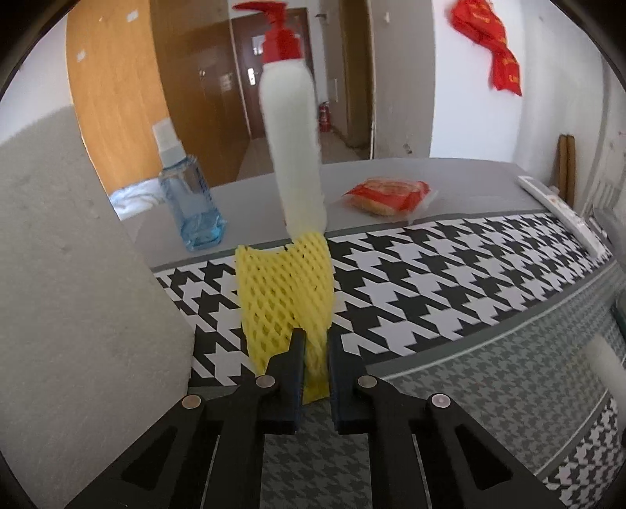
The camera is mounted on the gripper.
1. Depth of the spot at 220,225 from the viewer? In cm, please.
about 22.7 cm
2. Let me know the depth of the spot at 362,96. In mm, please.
about 1988 mm
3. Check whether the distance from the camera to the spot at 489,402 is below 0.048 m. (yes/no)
no
